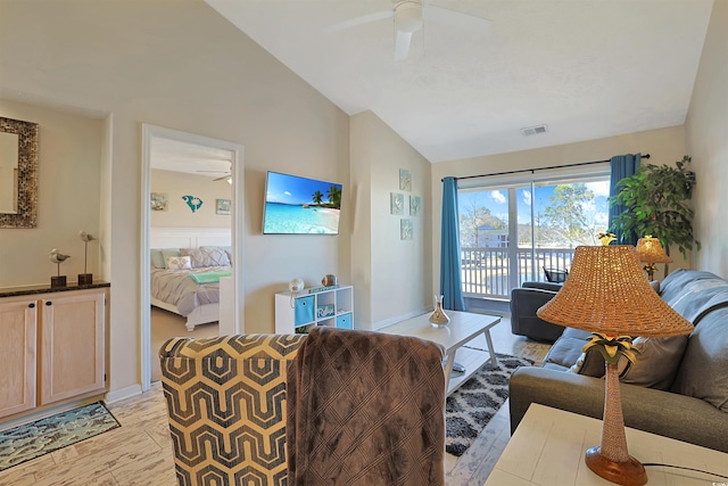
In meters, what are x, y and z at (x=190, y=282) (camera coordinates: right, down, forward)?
(-2.32, 0.53, 4.31)

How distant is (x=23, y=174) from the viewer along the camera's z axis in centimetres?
231

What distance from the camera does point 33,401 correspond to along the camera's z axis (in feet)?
7.01

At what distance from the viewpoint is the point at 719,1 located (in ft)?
7.04

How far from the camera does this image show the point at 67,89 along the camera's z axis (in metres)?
2.30

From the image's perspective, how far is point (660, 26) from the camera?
8.34 feet

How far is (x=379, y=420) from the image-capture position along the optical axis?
0.87m

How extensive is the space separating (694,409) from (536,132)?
12.8 ft

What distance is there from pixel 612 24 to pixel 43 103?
431 cm

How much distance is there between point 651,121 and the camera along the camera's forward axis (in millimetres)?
3672

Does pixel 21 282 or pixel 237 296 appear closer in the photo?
pixel 21 282

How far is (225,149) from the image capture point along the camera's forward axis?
314cm

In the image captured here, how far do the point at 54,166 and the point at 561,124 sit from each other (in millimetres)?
5102

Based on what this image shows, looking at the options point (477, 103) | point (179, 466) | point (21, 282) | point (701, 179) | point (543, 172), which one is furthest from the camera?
point (543, 172)

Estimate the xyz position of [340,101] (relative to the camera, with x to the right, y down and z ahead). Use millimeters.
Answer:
(-299, -1807, 4137)

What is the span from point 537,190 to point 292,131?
355cm

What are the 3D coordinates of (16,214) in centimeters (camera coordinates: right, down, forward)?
(-246, -20, 228)

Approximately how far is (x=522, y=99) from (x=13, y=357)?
489cm

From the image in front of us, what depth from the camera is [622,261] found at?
0.90 meters

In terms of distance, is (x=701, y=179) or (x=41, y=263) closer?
(x=41, y=263)

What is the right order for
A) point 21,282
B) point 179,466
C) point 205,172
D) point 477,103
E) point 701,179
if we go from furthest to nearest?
point 205,172 > point 477,103 > point 701,179 > point 21,282 > point 179,466

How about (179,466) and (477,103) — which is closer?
(179,466)

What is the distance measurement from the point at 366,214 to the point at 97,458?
3.24 meters
